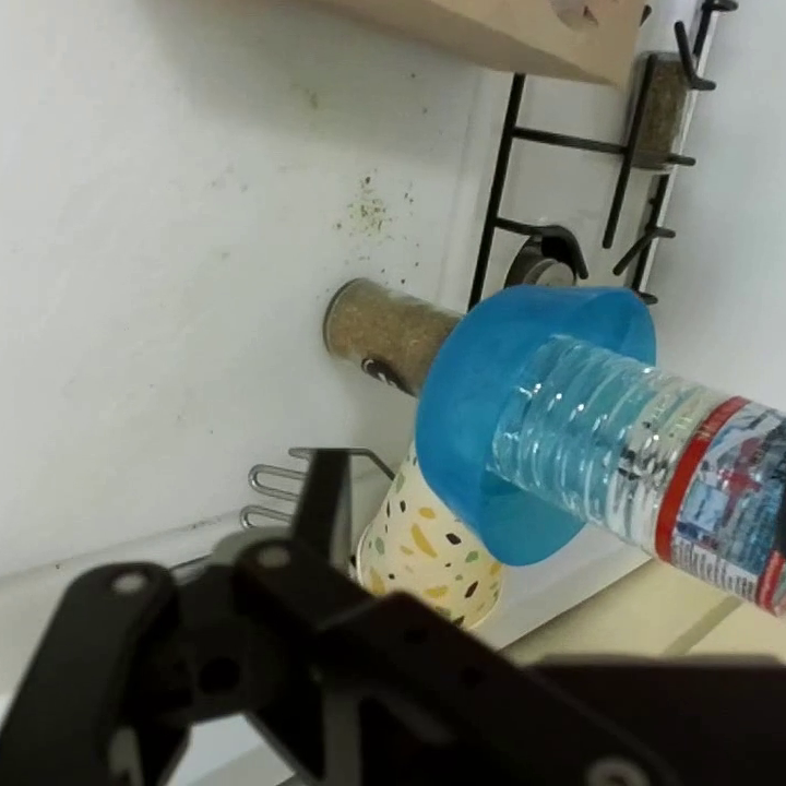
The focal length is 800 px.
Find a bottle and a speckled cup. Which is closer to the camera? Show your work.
Bottle: at (654, 454), depth ≈ 26.3 cm
Speckled cup: at (421, 558), depth ≈ 39.2 cm
Depths: 26.3 < 39.2
Closer: bottle
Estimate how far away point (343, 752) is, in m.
0.10
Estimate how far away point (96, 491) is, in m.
0.32
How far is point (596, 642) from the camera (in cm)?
61.2
